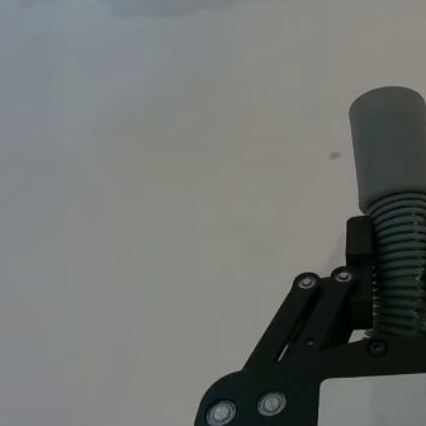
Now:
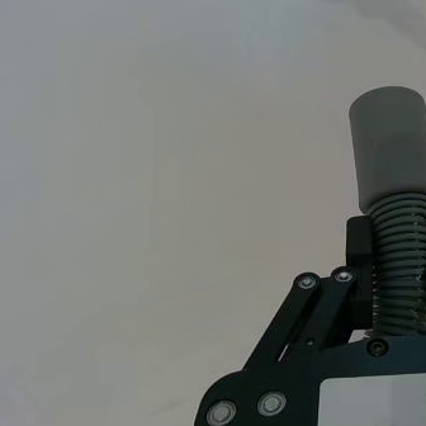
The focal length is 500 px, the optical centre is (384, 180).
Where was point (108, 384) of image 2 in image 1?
out of view
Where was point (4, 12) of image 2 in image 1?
out of view
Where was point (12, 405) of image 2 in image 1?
out of view
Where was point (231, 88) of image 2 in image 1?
[5, 171]
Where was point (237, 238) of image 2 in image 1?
[67, 343]
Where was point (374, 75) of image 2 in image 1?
[171, 90]
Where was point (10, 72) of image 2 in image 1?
out of view
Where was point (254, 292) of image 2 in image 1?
[106, 396]
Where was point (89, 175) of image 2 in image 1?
out of view
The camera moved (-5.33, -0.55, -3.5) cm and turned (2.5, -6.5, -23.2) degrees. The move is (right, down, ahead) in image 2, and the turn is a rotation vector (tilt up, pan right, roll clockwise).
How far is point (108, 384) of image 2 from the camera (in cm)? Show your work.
In image 1: out of view, so can't triangulate
Depth by eye ≈ 22.0 cm
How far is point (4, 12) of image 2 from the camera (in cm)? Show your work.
In image 1: out of view, so can't triangulate
Depth by eye ≈ 31.0 cm
